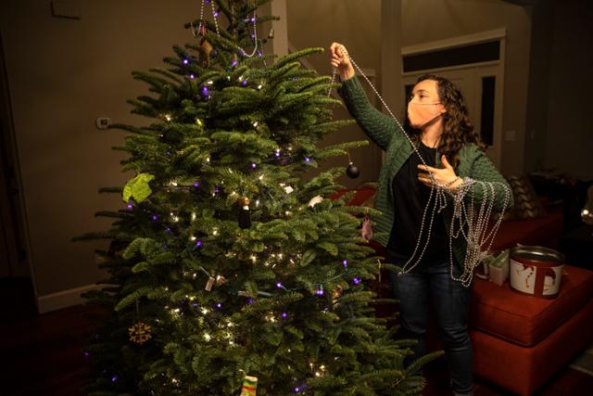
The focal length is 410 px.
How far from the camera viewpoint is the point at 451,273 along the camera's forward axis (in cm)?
161

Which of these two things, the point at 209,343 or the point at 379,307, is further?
the point at 379,307

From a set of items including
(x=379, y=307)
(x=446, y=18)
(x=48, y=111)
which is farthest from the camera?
(x=446, y=18)

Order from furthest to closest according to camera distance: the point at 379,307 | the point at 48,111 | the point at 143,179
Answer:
the point at 48,111, the point at 379,307, the point at 143,179

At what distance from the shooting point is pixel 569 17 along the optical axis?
202 inches

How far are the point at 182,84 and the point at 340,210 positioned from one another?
1.96 feet

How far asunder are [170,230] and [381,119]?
0.94m

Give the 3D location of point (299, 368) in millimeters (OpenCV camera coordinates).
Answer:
(9, 479, 1160)

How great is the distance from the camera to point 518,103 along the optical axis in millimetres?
5172

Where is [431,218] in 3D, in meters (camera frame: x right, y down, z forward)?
(0.51, 0.08, 1.56)

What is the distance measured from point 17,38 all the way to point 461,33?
17.0ft

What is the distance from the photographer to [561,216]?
379cm

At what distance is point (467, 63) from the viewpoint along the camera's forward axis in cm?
571

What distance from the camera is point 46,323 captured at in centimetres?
300

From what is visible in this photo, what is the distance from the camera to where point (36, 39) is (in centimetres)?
283

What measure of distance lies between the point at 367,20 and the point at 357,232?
4968 millimetres

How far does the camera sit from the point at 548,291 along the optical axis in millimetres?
2055

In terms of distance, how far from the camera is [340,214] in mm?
1229

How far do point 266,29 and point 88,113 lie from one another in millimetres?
1720

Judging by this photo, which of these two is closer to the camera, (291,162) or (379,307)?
(291,162)

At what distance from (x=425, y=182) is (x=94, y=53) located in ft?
8.92

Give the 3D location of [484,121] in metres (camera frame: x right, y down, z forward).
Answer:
(2.59, -1.05, 5.70)

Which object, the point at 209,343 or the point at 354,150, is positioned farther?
the point at 354,150
